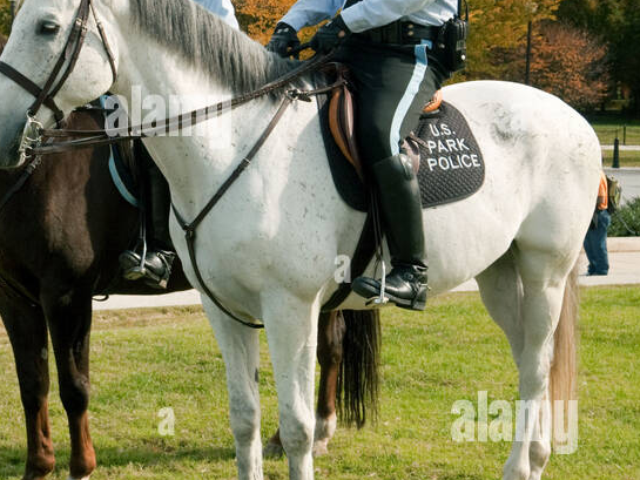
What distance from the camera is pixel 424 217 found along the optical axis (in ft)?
18.9

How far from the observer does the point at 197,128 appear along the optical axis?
5127 mm

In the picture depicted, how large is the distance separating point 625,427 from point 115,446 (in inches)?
137

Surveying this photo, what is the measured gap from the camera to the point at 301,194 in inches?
209

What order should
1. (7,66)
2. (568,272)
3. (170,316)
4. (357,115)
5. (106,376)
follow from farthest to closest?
(170,316), (106,376), (568,272), (357,115), (7,66)

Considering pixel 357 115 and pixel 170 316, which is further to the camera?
pixel 170 316

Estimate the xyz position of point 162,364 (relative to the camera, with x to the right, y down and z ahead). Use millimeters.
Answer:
(-1325, 1049, 9605)

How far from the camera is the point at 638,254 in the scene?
18065 mm

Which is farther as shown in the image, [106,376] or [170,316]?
[170,316]

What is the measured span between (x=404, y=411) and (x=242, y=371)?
3.19 m

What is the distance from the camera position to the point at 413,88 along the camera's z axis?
5543 mm

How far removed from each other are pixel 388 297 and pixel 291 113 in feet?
3.23

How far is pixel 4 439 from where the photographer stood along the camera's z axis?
24.4ft

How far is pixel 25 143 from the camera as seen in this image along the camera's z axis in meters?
4.53

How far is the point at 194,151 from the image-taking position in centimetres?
515

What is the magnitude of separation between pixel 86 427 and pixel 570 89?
53919 mm

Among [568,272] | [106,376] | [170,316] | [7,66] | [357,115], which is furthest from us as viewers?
[170,316]

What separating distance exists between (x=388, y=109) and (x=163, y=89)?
107 centimetres

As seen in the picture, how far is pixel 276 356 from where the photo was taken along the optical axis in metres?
5.41

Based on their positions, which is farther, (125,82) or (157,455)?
(157,455)

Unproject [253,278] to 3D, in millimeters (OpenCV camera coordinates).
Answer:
(-307, 176, 5224)

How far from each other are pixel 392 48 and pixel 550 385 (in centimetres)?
240

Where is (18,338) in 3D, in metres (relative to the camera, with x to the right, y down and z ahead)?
(-1.69, 0.56, 6.29)
